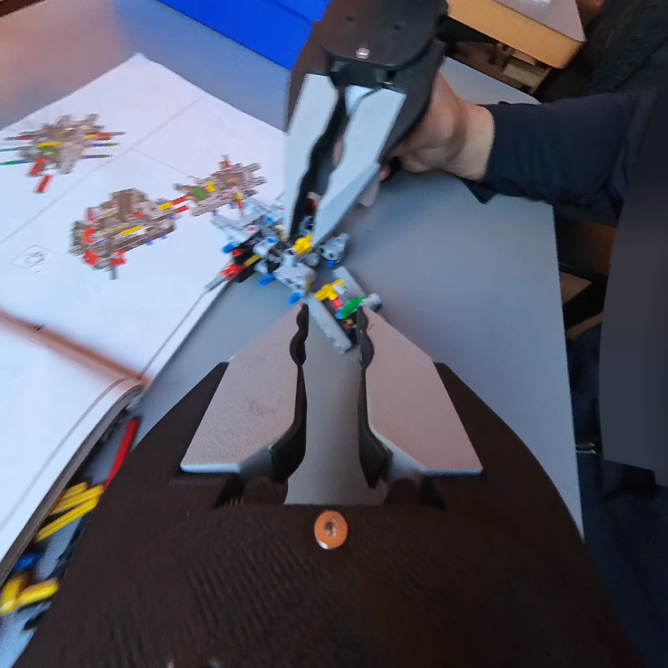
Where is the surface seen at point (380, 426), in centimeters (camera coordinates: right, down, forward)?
(1.2, 2.4, 7.3)

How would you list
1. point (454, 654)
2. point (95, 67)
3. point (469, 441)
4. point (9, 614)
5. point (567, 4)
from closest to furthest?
point (454, 654) < point (469, 441) < point (9, 614) < point (95, 67) < point (567, 4)

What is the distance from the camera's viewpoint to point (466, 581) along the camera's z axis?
0.044 m

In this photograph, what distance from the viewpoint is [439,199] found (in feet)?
0.959

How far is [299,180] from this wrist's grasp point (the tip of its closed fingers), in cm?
9.3

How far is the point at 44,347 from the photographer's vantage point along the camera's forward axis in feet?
0.469

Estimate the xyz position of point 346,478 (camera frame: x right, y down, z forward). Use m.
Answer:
(0.007, 0.086, 0.166)

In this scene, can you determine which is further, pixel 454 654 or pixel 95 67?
pixel 95 67

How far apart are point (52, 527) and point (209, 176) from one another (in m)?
0.241

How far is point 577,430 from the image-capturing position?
9.30 inches

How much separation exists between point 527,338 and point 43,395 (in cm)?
32.6

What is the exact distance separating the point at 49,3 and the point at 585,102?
0.536 m

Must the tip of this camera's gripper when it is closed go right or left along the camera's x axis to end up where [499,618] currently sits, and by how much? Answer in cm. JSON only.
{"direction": "right", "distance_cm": 2.4}

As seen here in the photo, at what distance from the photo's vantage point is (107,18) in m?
0.289

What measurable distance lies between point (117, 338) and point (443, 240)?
0.271 m

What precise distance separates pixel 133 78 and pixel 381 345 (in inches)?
13.59

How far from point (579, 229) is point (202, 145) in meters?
0.451

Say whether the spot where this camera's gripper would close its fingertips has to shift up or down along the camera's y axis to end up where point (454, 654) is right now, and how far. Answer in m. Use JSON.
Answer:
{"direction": "down", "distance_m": 0.058}

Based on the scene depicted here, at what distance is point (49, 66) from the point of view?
0.797 ft

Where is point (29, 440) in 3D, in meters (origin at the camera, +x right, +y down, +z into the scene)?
(-0.136, 0.048, 0.125)

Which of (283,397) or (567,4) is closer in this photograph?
(283,397)

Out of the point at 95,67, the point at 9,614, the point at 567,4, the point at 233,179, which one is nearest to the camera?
the point at 9,614

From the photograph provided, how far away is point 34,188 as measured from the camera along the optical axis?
19.0cm

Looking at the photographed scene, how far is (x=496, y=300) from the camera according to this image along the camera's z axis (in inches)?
9.96

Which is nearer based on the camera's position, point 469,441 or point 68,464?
point 469,441

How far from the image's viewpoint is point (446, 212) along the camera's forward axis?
286 millimetres

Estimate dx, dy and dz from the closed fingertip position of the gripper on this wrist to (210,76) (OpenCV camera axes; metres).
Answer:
(-0.127, -0.250, 0.136)
